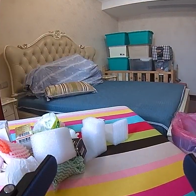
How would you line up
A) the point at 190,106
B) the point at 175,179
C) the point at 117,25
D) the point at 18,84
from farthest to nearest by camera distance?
the point at 117,25 → the point at 190,106 → the point at 18,84 → the point at 175,179

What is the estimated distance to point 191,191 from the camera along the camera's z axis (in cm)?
19.0

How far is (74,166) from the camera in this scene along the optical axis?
0.275 m

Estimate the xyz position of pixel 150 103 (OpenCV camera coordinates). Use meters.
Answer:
(0.418, 0.042, 1.174)

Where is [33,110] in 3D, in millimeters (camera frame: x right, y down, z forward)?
(-774, 131, 1712)

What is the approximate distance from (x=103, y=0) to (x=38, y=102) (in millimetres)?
3377

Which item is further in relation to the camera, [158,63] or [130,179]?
[158,63]

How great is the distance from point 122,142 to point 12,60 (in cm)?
203.8

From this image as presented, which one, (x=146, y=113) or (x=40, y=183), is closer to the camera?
(x=40, y=183)

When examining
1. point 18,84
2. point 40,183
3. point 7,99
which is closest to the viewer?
point 40,183

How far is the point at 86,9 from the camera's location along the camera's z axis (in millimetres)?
3145

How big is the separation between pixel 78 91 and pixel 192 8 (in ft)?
11.703

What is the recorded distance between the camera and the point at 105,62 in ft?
12.634

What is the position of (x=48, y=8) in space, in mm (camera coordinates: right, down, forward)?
(-942, -1610, 2325)

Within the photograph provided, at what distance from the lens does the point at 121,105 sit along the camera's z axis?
118.0cm

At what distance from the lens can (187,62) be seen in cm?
344.1

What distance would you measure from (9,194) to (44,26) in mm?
2749

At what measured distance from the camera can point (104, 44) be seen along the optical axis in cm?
377.0

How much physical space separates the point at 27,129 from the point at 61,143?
199 mm

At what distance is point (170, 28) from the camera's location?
348.3cm

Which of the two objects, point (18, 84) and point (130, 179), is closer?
point (130, 179)

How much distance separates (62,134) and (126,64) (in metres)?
3.483

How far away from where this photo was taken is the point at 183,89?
6.032 ft
